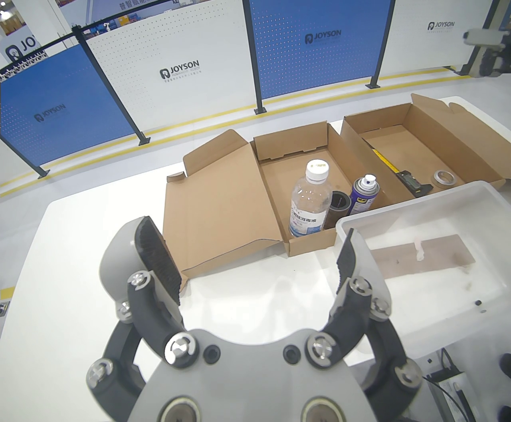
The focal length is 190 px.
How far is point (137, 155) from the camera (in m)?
2.19
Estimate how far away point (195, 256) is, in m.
0.40
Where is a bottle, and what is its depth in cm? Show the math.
Location: (311, 198)
Edge pixels: (292, 196), (331, 200)
Apparent size = sqrt((331 - 292)**2 + (200 - 196)**2) = 39 px
Physical size ~ 5.9 cm
Distance = focal length * physical size / apparent size = 190 * 5.9 / 39 = 28.7 cm
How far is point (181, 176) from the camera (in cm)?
54.9
